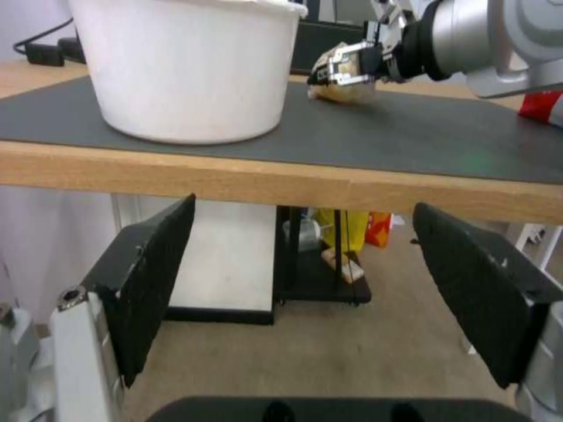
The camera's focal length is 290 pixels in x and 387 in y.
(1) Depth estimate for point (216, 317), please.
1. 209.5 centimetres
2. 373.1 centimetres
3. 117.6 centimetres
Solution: 3
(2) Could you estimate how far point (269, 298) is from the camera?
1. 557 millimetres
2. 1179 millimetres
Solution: 2
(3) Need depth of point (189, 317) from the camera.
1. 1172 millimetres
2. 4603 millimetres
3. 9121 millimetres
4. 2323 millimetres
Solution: 1
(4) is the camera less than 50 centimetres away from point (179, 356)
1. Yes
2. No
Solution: 2
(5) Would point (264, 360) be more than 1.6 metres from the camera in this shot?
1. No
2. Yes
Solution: 1
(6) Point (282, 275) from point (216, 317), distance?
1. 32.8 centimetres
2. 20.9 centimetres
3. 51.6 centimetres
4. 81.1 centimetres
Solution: 1
